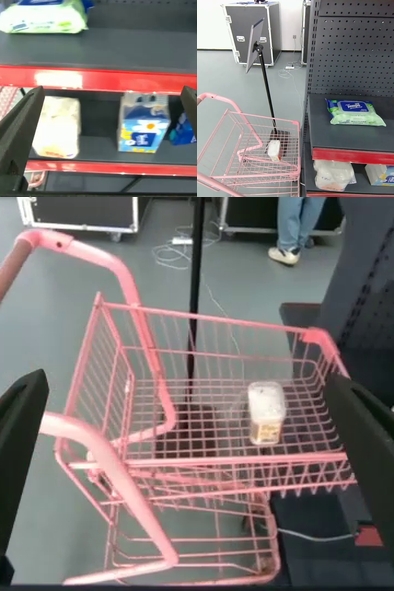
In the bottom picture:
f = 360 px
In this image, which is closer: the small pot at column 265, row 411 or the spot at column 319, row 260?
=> the small pot at column 265, row 411
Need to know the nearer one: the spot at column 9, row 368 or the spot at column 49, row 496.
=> the spot at column 49, row 496
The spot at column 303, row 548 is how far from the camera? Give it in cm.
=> 107.8 centimeters
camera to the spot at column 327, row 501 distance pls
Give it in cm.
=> 115.2 centimeters
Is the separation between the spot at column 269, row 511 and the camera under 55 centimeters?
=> no
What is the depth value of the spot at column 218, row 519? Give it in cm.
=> 117.4 centimeters
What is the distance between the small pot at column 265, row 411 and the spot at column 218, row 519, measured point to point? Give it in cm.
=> 65.4 centimeters
